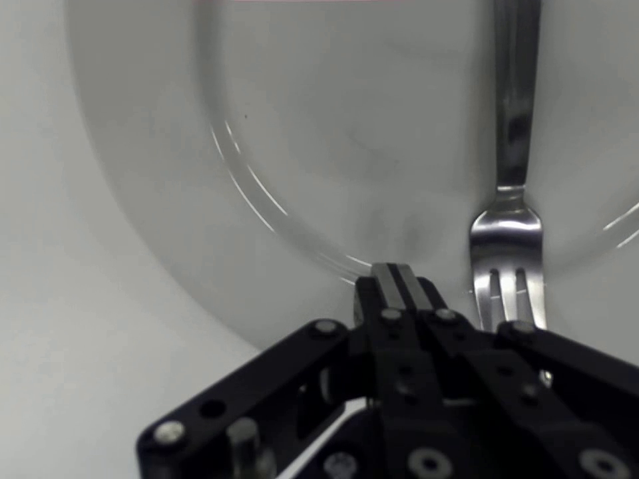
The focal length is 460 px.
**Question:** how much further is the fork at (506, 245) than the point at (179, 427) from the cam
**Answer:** Close to 0.090 meters.

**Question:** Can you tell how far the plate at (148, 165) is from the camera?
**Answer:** 0.184 meters.

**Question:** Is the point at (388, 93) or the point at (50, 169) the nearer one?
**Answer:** The closer one is the point at (388, 93).

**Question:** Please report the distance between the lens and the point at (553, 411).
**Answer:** Somewhere near 0.085 meters.

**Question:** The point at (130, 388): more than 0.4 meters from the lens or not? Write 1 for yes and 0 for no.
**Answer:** 0

